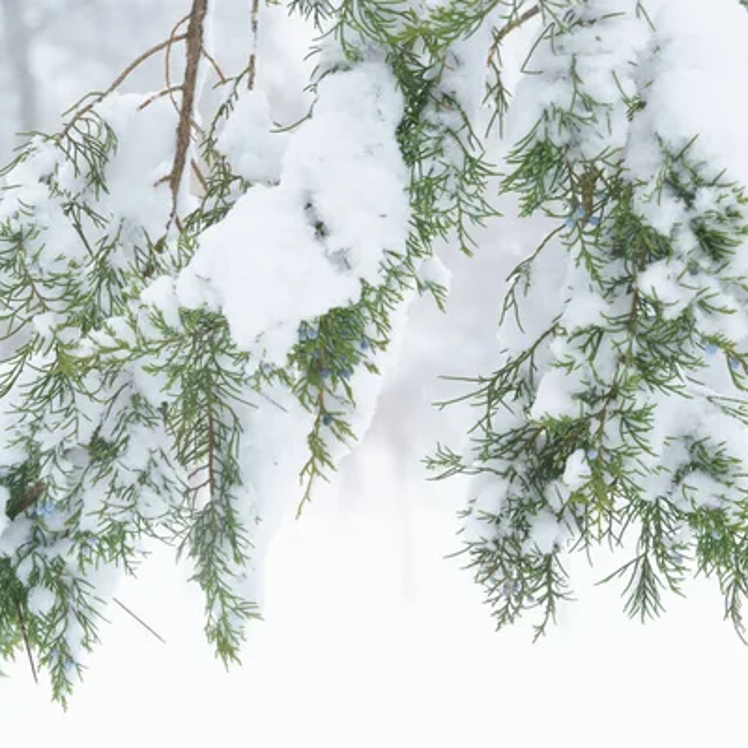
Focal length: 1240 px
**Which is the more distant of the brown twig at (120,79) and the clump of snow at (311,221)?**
brown twig

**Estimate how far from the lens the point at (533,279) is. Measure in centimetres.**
62.8

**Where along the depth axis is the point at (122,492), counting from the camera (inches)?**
26.8

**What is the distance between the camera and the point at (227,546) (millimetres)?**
698

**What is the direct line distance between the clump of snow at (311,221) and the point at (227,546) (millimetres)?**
227

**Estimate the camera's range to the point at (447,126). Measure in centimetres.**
60.8

